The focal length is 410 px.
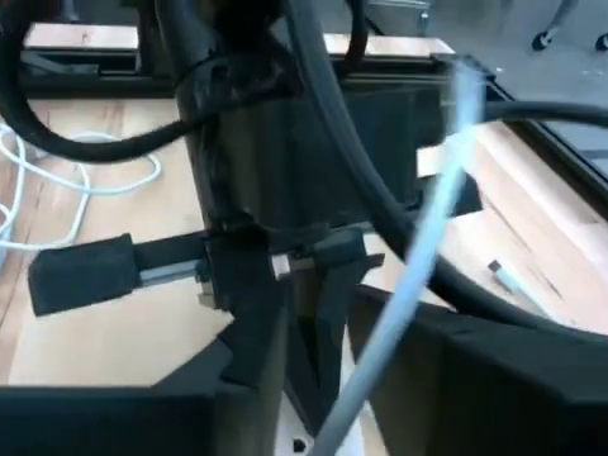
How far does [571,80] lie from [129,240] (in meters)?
2.93

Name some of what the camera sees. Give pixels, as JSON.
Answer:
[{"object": "white cable", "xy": [426, 228]}]

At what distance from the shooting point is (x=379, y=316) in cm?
8.6

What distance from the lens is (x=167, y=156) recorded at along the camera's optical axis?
34.4 cm

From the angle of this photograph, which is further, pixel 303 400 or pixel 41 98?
pixel 41 98

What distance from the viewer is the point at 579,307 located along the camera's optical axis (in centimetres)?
29.7

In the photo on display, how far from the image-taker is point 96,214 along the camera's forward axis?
28.8cm

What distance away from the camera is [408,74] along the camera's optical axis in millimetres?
507

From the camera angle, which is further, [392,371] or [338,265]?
[338,265]

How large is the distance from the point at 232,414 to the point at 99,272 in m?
0.12

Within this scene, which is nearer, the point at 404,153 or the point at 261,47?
the point at 404,153

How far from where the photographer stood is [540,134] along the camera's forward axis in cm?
43.7

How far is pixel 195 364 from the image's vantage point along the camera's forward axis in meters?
0.06

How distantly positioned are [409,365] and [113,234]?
0.835 ft

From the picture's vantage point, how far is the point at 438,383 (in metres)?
0.06

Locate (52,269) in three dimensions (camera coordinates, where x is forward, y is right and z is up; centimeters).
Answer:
(13.0, -8.3, -1.4)

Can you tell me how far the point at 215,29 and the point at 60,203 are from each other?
0.21 meters

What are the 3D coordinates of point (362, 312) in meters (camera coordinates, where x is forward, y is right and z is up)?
(0.097, 0.014, -0.020)
